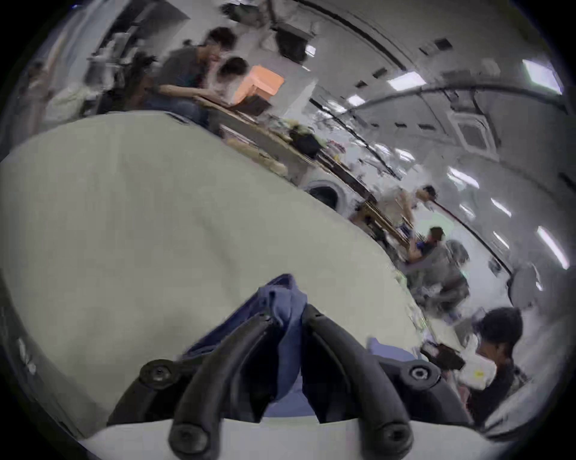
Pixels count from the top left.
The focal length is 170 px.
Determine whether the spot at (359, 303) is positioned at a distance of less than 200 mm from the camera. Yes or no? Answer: no
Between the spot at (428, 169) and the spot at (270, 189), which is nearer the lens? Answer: the spot at (270, 189)
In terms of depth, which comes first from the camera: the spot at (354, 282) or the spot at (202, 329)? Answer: the spot at (202, 329)
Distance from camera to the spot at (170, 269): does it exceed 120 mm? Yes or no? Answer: yes
